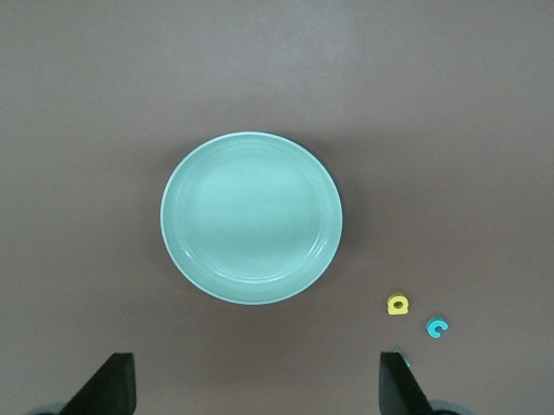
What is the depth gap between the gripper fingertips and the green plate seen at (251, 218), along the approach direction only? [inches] Approx. 12.4 in.
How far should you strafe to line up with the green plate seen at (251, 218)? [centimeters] Maybe 2.8 cm left.
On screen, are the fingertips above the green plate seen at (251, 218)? No.
